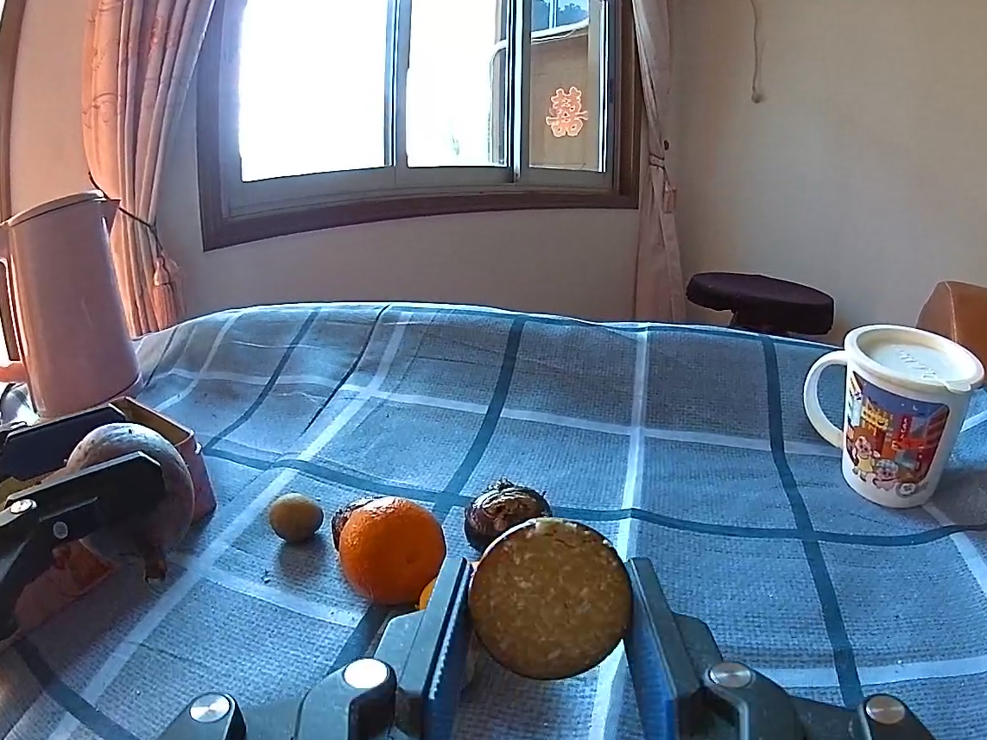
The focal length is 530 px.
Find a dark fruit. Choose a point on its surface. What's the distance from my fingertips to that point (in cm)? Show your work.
Where the fingertips would meet: at (546, 581), depth ≈ 12.9 cm
Dark fruit: at (504, 504), depth ≈ 25.2 cm
Ahead = object depth - fingertip depth = 25.2 - 12.9 = 12.3 cm
Right of the fingertips ≈ -1.9 cm
Down from the fingertips ≈ -0.3 cm
Distance = sqrt(ahead^2 + right^2 + down^2) = sqrt(12.3^2 + (-1.9)^2 + (-0.3)^2) = 12.4 cm
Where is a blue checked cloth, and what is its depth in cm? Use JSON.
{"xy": [826, 597], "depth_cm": 22.4}
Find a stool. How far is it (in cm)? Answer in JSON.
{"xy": [768, 306], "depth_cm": 179.6}
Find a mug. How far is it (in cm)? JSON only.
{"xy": [907, 380], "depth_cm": 24.7}
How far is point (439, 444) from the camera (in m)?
0.358
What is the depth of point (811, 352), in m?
0.390
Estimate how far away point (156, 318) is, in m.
0.906
